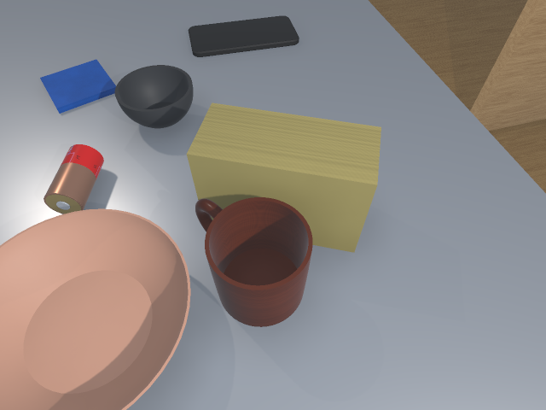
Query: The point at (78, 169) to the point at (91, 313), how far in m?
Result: About 0.133 metres
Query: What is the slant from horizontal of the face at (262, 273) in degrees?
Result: About 0°
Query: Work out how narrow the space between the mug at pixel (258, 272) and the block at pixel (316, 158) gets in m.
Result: About 0.007 metres
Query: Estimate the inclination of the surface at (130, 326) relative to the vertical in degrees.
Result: About 90°
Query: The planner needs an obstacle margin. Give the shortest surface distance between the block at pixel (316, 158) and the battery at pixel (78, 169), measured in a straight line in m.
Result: About 0.109 metres
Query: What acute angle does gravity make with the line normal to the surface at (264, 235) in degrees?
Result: About 89°
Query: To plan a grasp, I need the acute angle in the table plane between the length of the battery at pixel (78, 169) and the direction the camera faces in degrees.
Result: About 2°
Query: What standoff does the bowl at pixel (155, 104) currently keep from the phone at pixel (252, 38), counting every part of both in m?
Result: About 0.087 metres
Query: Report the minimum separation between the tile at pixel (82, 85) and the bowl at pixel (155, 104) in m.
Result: About 0.043 metres
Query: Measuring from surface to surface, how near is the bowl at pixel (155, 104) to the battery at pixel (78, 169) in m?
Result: About 0.051 metres
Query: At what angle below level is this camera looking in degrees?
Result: About 53°
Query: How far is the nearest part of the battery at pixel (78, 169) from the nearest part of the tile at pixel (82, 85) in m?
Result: About 0.096 metres
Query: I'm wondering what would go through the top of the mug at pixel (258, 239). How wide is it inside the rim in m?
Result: About 0.067 metres
